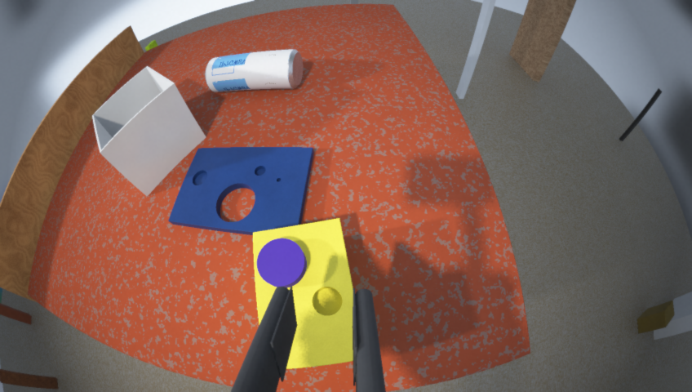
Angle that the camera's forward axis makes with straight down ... 29°
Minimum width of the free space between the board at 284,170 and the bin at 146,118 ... 1.7 cm
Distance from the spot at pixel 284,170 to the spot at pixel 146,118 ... 16.1 cm
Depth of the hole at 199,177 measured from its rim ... 0.5 cm
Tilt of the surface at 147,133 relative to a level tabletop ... 90°
